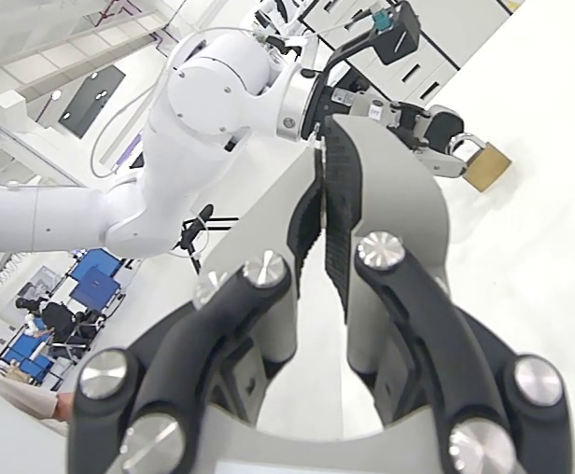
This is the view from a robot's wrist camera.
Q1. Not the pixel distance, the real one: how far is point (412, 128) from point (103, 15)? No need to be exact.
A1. 676 cm

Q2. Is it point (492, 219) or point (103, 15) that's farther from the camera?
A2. Point (103, 15)

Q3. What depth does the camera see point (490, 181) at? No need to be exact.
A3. 44 cm

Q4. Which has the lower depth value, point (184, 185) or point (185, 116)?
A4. Point (185, 116)

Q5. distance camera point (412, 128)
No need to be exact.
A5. 44 cm

